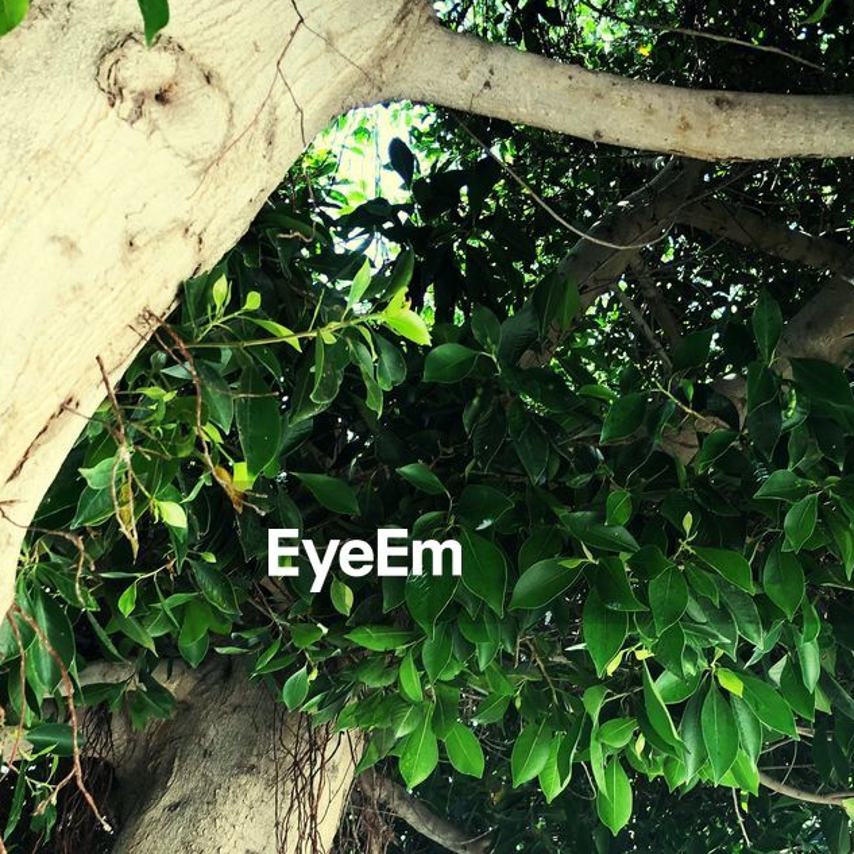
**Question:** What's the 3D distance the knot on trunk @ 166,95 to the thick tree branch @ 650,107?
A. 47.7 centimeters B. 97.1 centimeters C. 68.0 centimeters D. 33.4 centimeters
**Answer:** A. 47.7 centimeters

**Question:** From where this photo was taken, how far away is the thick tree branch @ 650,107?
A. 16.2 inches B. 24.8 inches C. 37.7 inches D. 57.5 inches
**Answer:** D. 57.5 inches

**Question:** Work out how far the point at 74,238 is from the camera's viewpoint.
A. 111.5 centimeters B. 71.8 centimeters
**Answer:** A. 111.5 centimeters

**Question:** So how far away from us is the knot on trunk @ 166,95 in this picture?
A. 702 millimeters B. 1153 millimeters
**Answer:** B. 1153 millimeters

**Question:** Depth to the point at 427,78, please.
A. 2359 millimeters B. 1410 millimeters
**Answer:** B. 1410 millimeters

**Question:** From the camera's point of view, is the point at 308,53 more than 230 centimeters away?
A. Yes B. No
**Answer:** B. No

